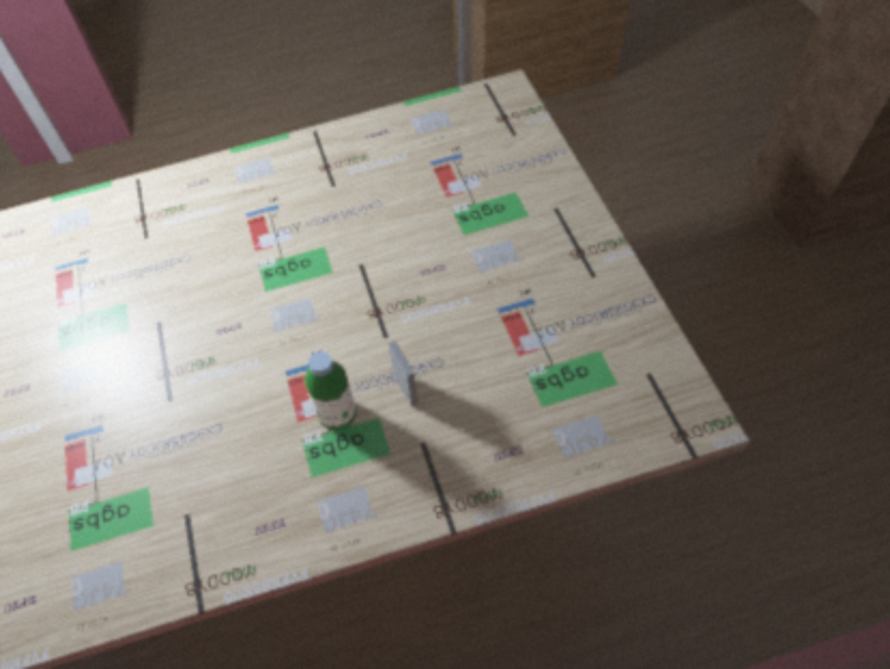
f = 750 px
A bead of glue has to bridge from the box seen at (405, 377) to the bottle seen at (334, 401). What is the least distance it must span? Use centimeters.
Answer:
7.3
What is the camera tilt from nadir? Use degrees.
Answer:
33
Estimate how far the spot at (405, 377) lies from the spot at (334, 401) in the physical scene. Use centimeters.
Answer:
10.5
